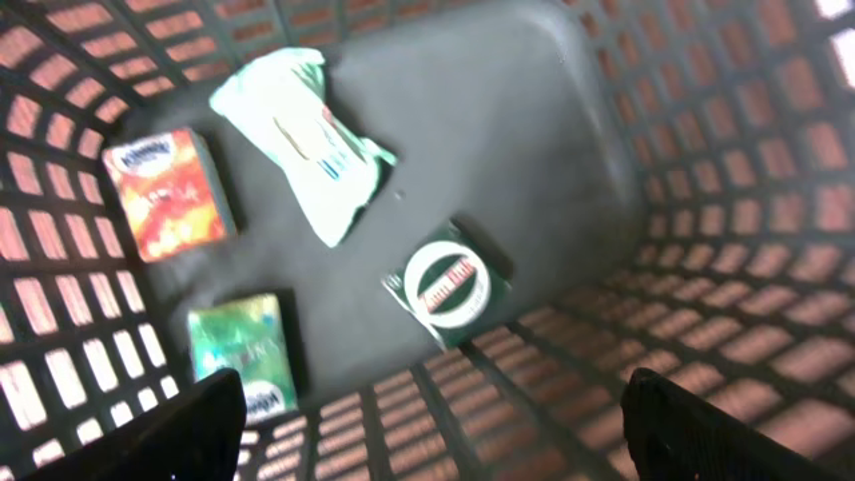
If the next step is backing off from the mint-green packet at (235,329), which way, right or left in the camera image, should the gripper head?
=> Right
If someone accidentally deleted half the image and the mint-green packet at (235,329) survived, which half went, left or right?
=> Right
